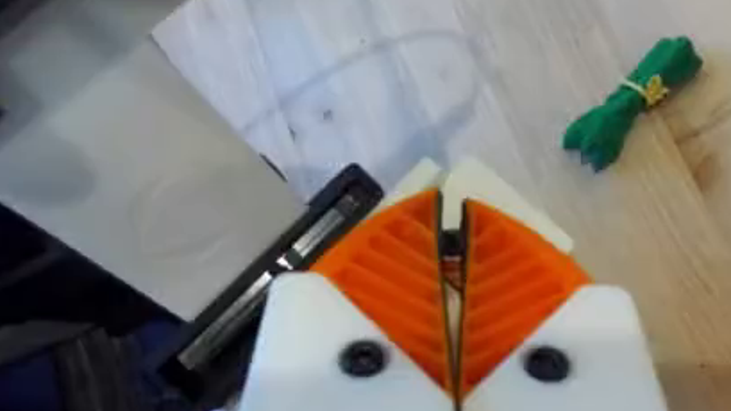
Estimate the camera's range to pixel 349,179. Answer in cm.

About 23.5 centimetres

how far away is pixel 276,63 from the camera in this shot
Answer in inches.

About 18.4 inches

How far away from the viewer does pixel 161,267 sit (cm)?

About 21.6 centimetres

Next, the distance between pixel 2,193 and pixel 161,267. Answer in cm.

About 5.0 centimetres

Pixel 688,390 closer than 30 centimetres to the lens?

No

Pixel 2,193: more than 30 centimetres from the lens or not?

No

